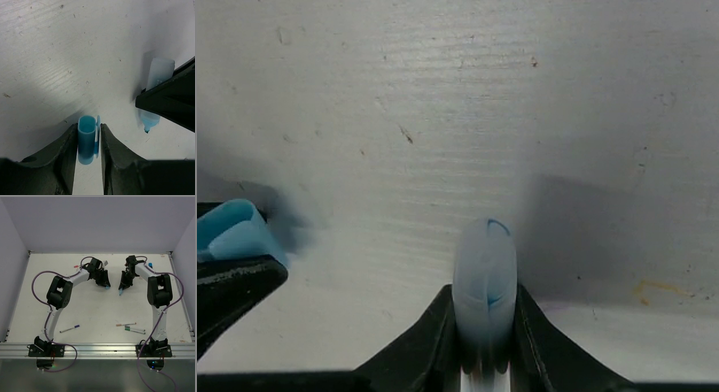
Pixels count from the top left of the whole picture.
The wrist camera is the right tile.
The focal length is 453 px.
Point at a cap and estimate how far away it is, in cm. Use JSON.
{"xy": [224, 232], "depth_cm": 14.4}
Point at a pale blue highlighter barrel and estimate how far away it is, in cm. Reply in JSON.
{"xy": [485, 265], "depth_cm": 10.1}
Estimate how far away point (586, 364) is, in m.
0.086
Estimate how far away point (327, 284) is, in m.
0.189
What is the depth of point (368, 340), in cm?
20.9
